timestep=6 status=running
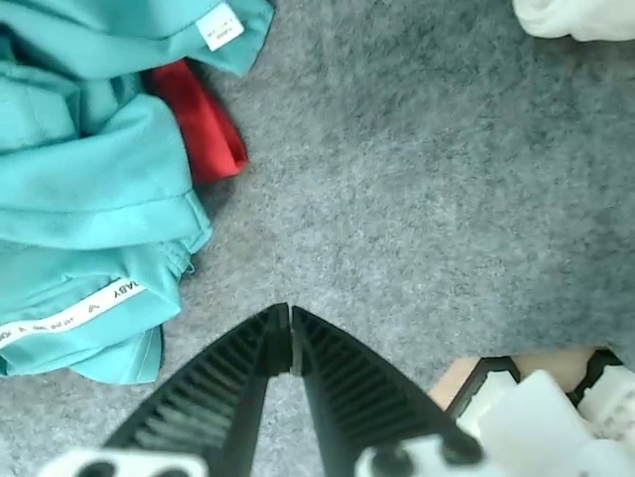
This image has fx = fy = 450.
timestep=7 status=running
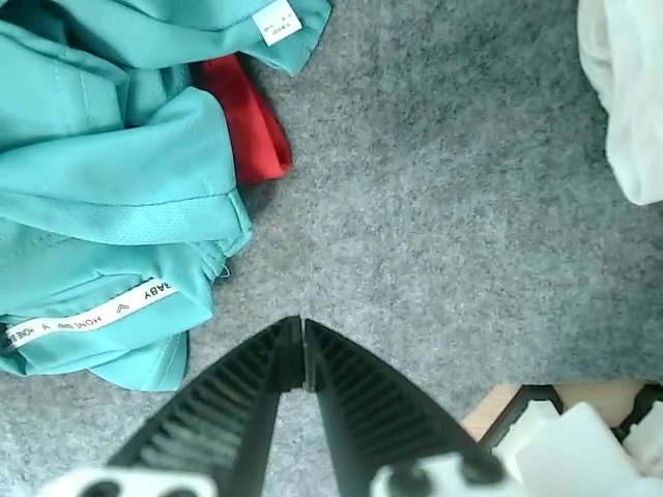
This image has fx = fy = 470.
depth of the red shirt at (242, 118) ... 0.186 m.
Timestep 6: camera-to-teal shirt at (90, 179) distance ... 0.157 m.
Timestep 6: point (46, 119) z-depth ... 0.147 m.
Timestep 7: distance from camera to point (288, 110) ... 0.195 m.
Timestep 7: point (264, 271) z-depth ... 0.220 m.
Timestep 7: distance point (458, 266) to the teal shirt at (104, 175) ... 0.145 m.
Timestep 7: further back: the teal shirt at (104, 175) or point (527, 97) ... Point (527, 97).
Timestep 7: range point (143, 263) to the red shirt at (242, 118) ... 0.071 m.
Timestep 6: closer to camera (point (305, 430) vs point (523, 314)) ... Point (523, 314).
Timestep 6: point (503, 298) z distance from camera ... 0.212 m.
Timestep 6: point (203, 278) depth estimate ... 0.224 m.
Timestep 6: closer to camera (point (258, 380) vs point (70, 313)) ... Point (258, 380).
